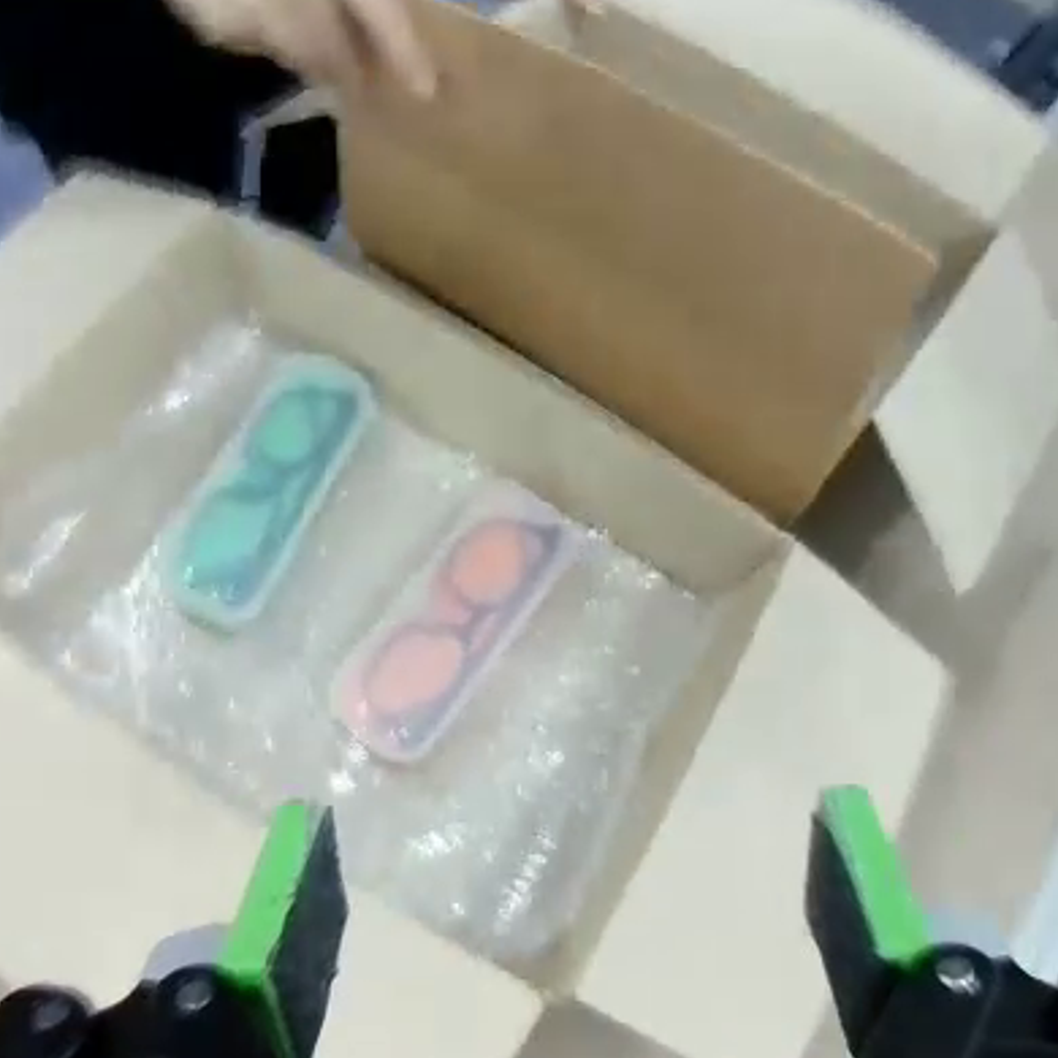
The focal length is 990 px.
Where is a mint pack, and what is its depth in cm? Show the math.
Location: (261, 489)
Edge pixels: (189, 613), (344, 365)
Size in pixels = √((344 − 189)² + (613 − 365)²) = 292 px
Actual size ≈ 16.1 cm
Distance = focal length × actual size / size in pixels = 990 × 16.1 / 292 = 54.6 cm
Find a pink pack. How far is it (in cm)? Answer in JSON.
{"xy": [448, 622], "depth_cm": 53.6}
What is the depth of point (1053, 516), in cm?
66.8
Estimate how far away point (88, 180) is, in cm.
49.4
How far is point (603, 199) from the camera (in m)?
0.427
